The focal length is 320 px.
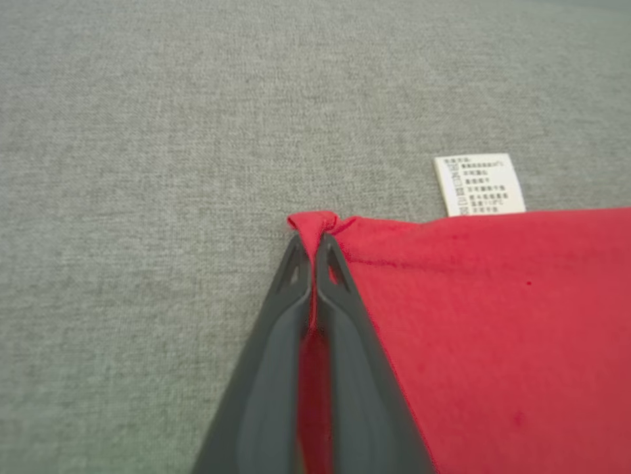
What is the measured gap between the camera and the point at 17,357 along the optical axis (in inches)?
2.99

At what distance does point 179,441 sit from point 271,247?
0.05m

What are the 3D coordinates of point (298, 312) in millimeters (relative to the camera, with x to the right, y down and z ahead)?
(-4, 17, 74)

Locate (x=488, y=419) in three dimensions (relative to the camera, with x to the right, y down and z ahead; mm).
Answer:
(42, 44, 79)

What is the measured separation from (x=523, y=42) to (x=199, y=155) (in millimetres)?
154

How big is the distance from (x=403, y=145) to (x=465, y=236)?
3.7 cm

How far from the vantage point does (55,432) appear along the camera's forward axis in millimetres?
71

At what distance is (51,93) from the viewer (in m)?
0.11

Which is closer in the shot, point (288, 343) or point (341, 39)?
point (288, 343)

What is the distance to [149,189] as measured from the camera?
3.77 inches

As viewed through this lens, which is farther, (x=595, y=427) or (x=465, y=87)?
(x=465, y=87)

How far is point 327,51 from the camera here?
0.420 ft

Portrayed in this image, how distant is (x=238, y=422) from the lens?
0.06 m

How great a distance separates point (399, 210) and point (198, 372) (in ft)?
0.24

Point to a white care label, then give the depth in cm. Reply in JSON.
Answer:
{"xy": [479, 184], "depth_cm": 10.7}

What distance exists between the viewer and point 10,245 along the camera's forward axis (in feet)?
0.28

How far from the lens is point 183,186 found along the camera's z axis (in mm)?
97

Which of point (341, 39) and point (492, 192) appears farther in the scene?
point (341, 39)
